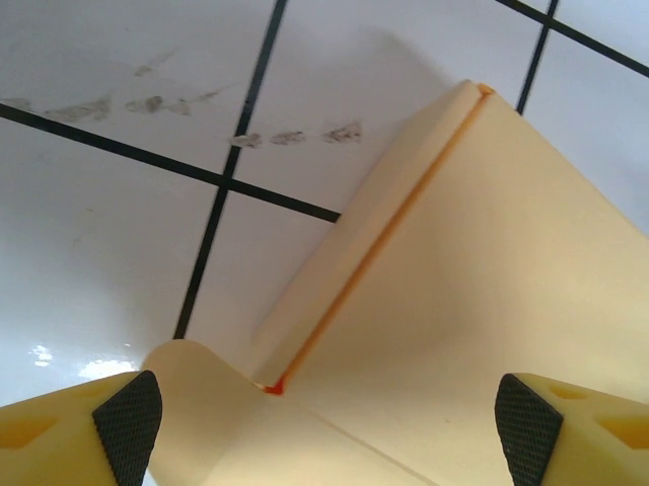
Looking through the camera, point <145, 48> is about 12.8 cm away.
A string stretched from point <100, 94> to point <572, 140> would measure 17.8 cm.
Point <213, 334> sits 14.1 cm from the camera.
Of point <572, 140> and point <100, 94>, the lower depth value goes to point <100, 94>.
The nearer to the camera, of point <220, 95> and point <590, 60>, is point <220, 95>.
